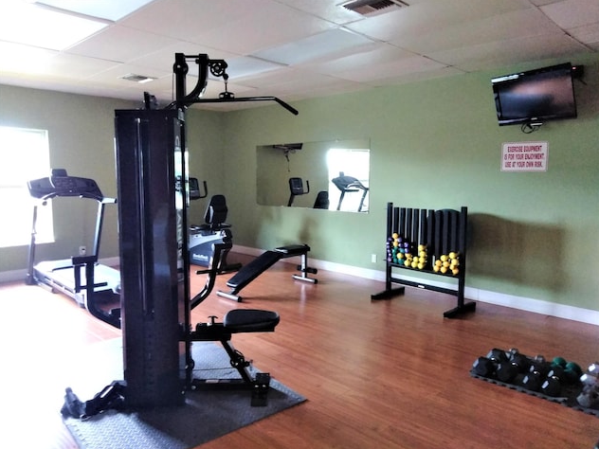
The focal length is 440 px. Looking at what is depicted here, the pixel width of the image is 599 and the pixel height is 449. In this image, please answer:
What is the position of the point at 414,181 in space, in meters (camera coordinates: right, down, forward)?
(1.35, -0.50, 5.19)

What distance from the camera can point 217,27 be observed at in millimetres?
3241

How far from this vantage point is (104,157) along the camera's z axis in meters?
6.26

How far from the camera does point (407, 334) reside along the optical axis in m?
3.67

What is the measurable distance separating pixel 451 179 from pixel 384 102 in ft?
4.26

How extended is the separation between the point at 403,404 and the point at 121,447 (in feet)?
4.96

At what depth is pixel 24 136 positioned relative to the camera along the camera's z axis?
568 cm

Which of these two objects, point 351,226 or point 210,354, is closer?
point 210,354

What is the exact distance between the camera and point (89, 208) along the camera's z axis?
20.2 ft

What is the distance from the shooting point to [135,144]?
2.38m

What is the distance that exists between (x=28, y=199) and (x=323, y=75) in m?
4.13

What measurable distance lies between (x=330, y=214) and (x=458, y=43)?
302 centimetres

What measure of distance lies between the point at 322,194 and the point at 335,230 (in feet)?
1.87

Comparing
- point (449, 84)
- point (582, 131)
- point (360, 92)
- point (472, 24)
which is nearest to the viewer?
point (472, 24)

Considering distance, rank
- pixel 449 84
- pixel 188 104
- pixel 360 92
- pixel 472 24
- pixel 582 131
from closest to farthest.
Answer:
pixel 188 104 < pixel 472 24 < pixel 582 131 < pixel 449 84 < pixel 360 92

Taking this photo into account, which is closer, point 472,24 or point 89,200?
point 472,24

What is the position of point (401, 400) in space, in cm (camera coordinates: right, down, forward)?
(60, 103, 261)

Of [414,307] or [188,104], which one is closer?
[188,104]

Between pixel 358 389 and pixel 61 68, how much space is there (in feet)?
14.0

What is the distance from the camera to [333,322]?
3.96m

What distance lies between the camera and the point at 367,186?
18.6 ft

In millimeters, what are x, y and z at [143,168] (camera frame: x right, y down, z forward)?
(-840, -304, 2389)

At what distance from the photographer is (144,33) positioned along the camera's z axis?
337cm
